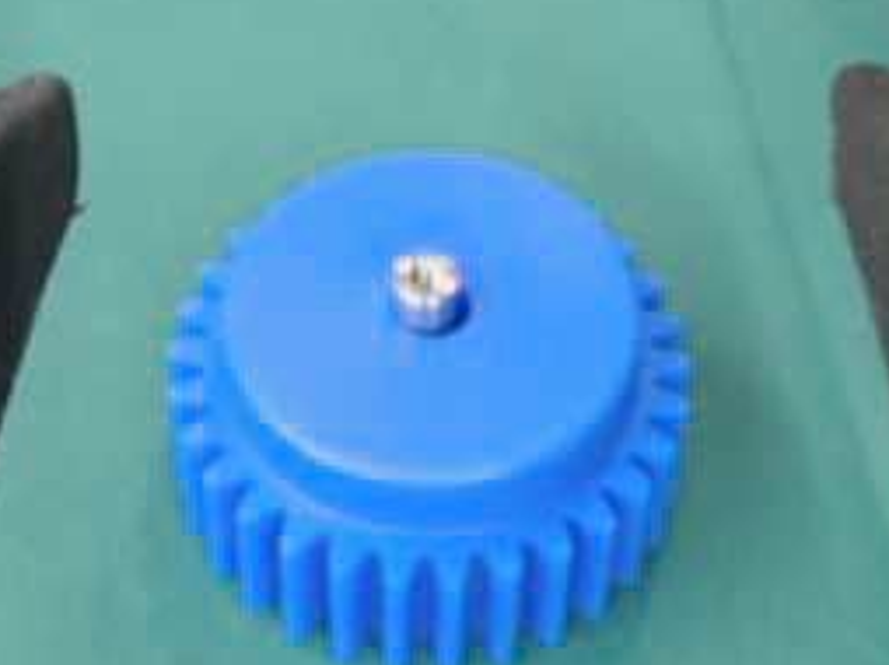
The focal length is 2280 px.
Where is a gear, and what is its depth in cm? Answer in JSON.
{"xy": [432, 369], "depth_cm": 36.6}
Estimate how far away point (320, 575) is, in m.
0.367
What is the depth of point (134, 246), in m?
0.426
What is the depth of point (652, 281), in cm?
39.4
